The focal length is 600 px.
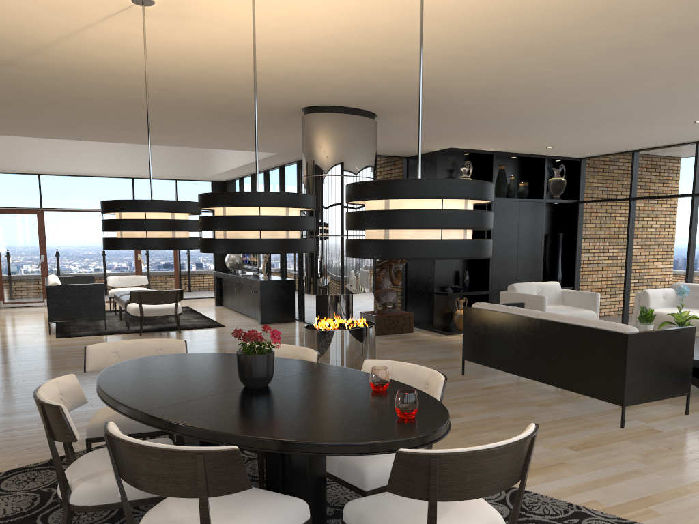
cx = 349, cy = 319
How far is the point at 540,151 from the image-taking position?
909 cm

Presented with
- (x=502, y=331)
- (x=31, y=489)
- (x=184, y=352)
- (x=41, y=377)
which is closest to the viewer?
(x=31, y=489)

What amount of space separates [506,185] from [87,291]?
6654mm

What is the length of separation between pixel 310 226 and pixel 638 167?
788 cm

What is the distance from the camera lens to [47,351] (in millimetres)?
7786

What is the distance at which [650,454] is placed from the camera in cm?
414

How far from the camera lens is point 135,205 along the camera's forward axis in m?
3.11

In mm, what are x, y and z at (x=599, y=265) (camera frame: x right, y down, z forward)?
(4015, -877, 9671)

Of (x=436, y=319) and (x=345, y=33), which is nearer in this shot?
(x=345, y=33)

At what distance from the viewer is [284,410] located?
2521 mm

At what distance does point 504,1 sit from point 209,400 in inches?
102

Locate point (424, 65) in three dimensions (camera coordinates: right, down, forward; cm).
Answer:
(55, -188, 444)

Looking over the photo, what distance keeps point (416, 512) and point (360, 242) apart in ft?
3.47

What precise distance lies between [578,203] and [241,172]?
639 centimetres

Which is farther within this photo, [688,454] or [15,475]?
[688,454]

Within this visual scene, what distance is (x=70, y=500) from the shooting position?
266 centimetres

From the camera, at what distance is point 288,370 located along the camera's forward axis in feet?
10.7

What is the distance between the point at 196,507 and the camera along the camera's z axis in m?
2.36

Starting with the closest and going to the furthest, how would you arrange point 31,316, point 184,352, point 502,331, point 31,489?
1. point 31,489
2. point 184,352
3. point 502,331
4. point 31,316

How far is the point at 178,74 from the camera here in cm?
469

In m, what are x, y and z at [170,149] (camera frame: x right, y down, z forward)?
(-3.84, -3.66, 12.96)

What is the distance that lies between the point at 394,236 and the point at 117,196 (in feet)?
41.0

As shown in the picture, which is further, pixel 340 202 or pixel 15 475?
pixel 340 202
